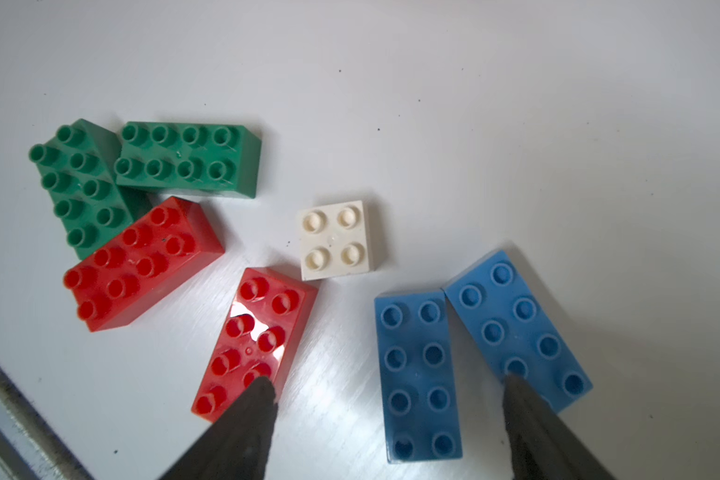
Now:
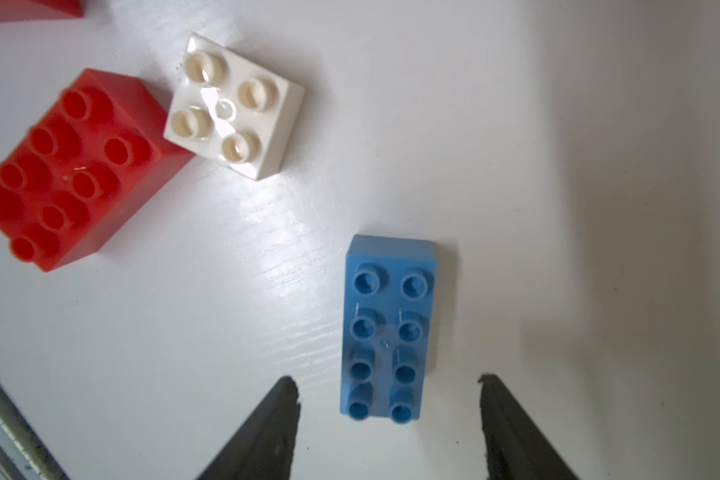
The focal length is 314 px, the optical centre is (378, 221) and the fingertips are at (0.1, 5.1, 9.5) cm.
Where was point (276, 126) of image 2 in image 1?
[365, 229]
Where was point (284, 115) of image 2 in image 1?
[367, 221]
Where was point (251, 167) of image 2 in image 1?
[362, 264]
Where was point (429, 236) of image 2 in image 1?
[492, 247]
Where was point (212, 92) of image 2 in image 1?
[322, 234]
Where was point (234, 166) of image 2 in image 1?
[352, 270]
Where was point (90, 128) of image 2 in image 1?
[258, 302]
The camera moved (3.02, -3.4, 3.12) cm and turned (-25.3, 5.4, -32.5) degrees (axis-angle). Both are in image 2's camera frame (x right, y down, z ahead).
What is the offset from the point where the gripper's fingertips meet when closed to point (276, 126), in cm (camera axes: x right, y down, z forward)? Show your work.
Same point in image 1: (365, 229)
Lens distortion: small
Without the rotation = (365, 229) rotated by (25.3, -5.4, 32.5) degrees = (373, 71)
Disparity in x = 373 - 276 = 97 px
Pixels from centre = 373 - 378 = -5 px
Depth = (focal length × move right - pixels from centre × move ahead) / disparity = (314 × 3.02 - (-5) × 3.12) / 97 = (948.28 - (-15.6)) / 97 = 963.88 / 97 = 9.9 cm
Right of the camera ≈ -3.2 cm
Down from the camera ≈ -2.8 cm
Offset = (right, down, depth) - fingertips = (-3.2, -2.8, 9.9) - (0.1, 5.1, 9.5) = (-3.3, -7.9, 0.4) cm
Between the fingers? no
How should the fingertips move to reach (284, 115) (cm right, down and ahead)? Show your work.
Same point in image 1: (367, 221)
Lens distortion: small
Without the rotation = (367, 221) rotated by (25.3, -5.4, 32.5) degrees = (379, 64)
Disparity in x = 379 - 284 = 95 px
Pixels from centre = 379 - 378 = 1 px
Depth = (focal length × move right - pixels from centre × move ahead) / disparity = (314 × 3.02 - 1 × 3.12) / 95 = (948.28 - 3.12) / 95 = 945.16 / 95 = 9.9 cm
Right of the camera ≈ -3.0 cm
Down from the camera ≈ -3.1 cm
Offset = (right, down, depth) - fingertips = (-3.0, -3.1, 9.9) - (0.1, 5.1, 9.5) = (-3.1, -8.2, 0.4) cm
Between the fingers? no
